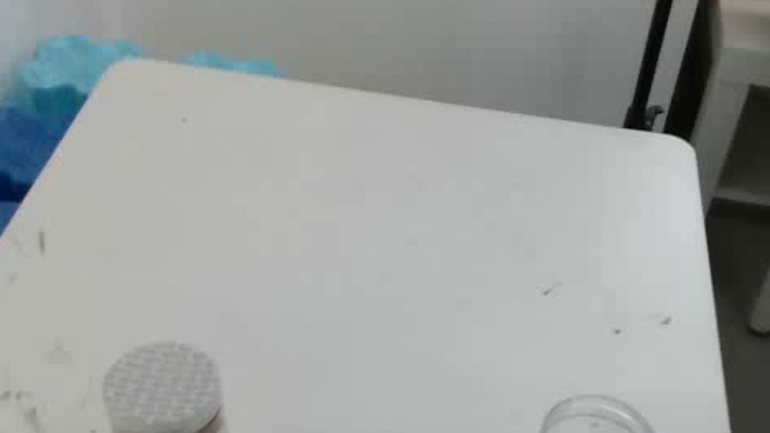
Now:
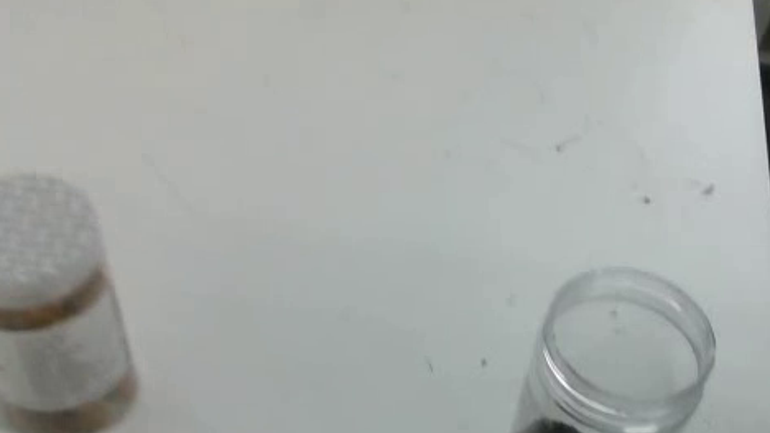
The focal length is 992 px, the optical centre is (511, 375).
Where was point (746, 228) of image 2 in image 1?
[697, 350]
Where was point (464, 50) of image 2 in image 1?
[468, 219]
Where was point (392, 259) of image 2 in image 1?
[420, 388]
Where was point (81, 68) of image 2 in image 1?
[171, 250]
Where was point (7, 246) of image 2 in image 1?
[158, 396]
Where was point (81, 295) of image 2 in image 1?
[205, 428]
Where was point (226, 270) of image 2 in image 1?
[294, 403]
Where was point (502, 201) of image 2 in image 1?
[504, 338]
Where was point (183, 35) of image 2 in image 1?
[248, 219]
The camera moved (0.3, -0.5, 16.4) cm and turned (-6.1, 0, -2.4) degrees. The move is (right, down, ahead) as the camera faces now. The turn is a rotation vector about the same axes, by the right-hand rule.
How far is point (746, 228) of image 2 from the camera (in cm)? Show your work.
In image 1: (697, 350)
Lens distortion: small
Corrected for the turn = (697, 350) rotated by (6.1, 0, 2.4) degrees = (702, 252)
Shift in x = 702 - 746 = -44 px
Pixels from centre = 702 - 511 = 191 px
Depth = (focal length × move right - pixels from centre × move ahead) / shift = (992 × 0.3 - 191 × 16.4) / (-44) = (297.6 - 3132.4) / (-44) = -2834.8 / (-44) = 64.4 cm
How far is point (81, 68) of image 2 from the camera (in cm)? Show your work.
In image 1: (171, 250)
Lens distortion: small
Corrected for the turn = (171, 250) rotated by (6.1, 0, 2.4) degrees = (172, 126)
Shift in x = 172 - 81 = 91 px
Pixels from centre = 172 - 511 = -339 px
Depth = (focal length × move right - pixels from centre × move ahead) / shift = (992 × 0.3 - (-339) × 16.4) / 91 = (297.6 - (-5559.6)) / 91 = 5857.2 / 91 = 64.4 cm
